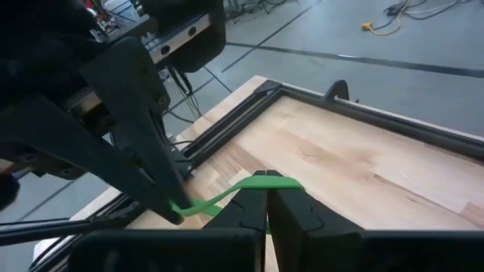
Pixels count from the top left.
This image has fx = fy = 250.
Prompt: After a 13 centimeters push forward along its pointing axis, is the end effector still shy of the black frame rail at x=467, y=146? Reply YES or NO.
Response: YES

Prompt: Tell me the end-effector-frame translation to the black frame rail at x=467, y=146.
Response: 320 millimeters to the right; 84 millimeters down; 236 millimeters forward

